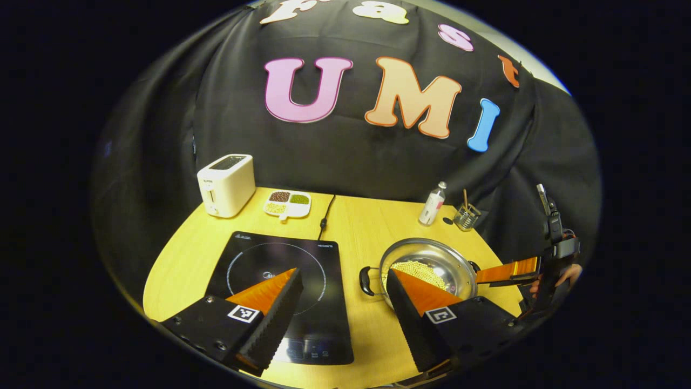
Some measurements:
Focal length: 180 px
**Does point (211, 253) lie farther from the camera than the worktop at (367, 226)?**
No.

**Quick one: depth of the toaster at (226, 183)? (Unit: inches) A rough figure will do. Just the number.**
15

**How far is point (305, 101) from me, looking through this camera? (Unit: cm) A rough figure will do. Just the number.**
48

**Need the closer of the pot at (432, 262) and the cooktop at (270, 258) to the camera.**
cooktop

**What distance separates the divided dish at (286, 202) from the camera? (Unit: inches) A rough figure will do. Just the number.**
22

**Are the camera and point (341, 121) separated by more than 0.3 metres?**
Yes.

